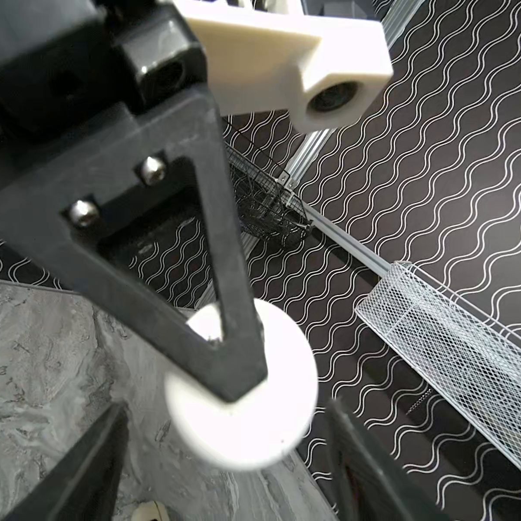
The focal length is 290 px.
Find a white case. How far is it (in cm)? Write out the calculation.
Pixel: (279, 406)
Edges: (187, 446), (309, 345)
Span in pixels = √((309 - 187)² + (446 - 345)²) = 158 px
Physical span ≈ 4.6 cm
Distance from the camera = focal length · physical span / span in pixels = 290 · 4.6 / 158 = 8.4 cm
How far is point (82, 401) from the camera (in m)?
0.43
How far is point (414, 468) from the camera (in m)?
0.51
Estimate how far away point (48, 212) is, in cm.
7.3
